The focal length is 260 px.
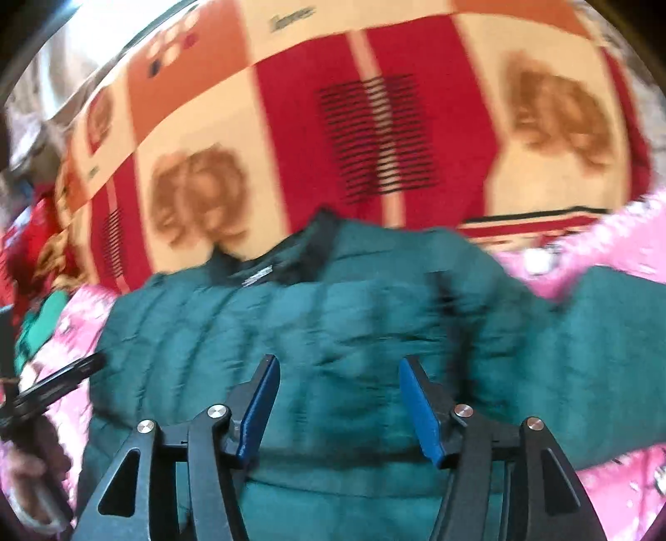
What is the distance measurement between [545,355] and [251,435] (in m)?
0.172

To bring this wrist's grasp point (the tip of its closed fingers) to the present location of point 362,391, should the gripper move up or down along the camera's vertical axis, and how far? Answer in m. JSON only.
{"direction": "down", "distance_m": 0.026}

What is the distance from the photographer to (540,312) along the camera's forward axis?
165mm

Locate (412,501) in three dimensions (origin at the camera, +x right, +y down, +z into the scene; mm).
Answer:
(47, 126, 114)

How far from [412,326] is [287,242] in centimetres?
17.0

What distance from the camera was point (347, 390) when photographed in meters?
0.162

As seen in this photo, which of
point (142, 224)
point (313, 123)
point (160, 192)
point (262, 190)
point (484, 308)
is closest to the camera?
point (484, 308)

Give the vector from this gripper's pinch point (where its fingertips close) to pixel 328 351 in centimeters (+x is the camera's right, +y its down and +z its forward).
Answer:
(-0.6, 0.4, 5.1)

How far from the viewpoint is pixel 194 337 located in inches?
7.84

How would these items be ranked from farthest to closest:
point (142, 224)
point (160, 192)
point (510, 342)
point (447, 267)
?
point (142, 224) > point (160, 192) > point (447, 267) > point (510, 342)

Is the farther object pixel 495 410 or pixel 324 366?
pixel 324 366

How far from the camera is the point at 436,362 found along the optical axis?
6.15 inches

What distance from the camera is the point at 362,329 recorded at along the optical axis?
0.602ft

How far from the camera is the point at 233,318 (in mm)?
206

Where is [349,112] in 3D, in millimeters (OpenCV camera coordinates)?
(15, -193, 222)

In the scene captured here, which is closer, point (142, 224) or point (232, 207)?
point (232, 207)

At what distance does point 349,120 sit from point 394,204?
104 millimetres

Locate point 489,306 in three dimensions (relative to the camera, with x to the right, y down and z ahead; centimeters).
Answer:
(12.4, 0.9, 18.0)

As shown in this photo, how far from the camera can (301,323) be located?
0.641ft

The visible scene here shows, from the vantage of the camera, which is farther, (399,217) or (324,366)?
(399,217)

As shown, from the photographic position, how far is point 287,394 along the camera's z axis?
0.543ft

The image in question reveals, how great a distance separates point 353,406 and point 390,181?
8.46 inches

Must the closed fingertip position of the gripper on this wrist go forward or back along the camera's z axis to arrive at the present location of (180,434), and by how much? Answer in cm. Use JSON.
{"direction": "back", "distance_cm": 6.8}

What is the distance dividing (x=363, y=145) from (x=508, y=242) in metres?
0.188

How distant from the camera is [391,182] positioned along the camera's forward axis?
24.4cm

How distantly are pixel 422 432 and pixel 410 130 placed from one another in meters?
0.266

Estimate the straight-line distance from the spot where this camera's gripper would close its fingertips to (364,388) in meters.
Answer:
0.044
